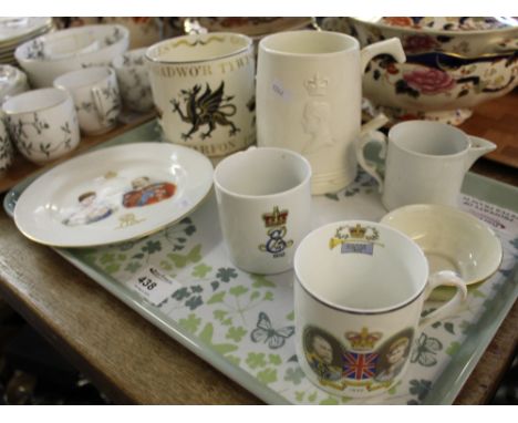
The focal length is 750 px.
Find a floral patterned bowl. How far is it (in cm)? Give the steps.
Location: (71, 51)
Endpoints: (20, 64), (128, 35)
Span in pixels = sqrt((128 - 20)**2 + (64 - 35)**2) = 112 px
Actual span ~ 11.0 cm
Distance = focal length * actual span / span in pixels = 750 * 11.0 / 112 = 73.7 cm
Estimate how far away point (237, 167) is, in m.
0.547
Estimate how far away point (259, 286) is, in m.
0.524
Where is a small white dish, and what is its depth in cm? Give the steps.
Location: (114, 195)
Endpoints: (14, 219), (211, 168)
Span in pixels = sqrt((211 - 14)**2 + (219 - 168)**2) = 203 px
Actual span ~ 16.3 cm
Distance = focal length * actual span / span in pixels = 750 * 16.3 / 203 = 60.2 cm
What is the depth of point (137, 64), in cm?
71.2
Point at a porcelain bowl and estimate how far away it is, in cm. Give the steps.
Location: (449, 239)
Endpoints: (393, 210), (499, 265)
Span in pixels = sqrt((499 - 393)**2 + (265 - 210)**2) = 119 px
Actual span ~ 8.6 cm
Distance = focal length * actual span / span in pixels = 750 * 8.6 / 119 = 54.2 cm
